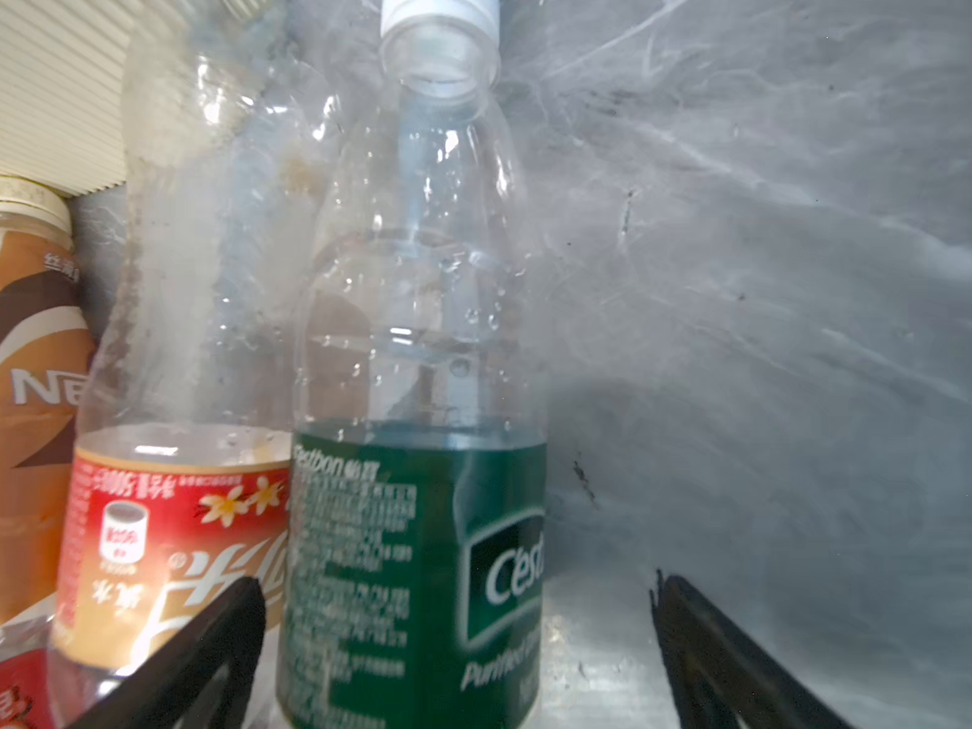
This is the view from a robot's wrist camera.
(1) Ranking the objects by how close they appear to the image's bottom edge, closest first, does the brown bottle at x=0, y=385 rank above the red-label bottle at x=167, y=515?
Solution: no
(2) In a mirror-image copy of this picture, where would the red-label bottle at x=167, y=515 be relative to the brown bottle at x=0, y=385: right or left?
Solution: left
(3) Taking rightward in the camera view as positive, is the sideways position of the red-label bottle at x=167, y=515 minus that of the gripper negative or positive?
Solution: negative
